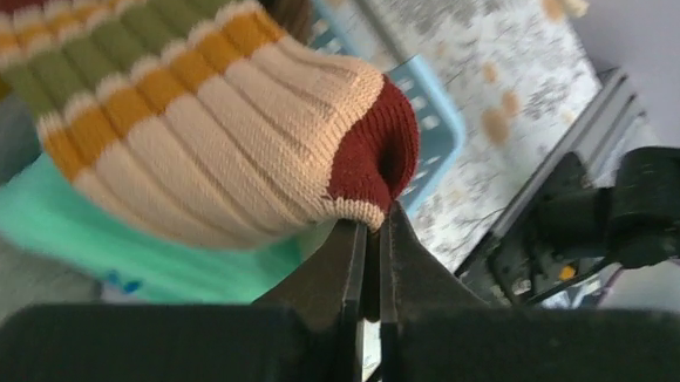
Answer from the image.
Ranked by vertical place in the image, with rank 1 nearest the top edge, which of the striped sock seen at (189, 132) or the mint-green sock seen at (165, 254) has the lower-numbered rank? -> the striped sock
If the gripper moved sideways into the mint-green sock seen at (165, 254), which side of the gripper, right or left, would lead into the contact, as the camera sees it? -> left
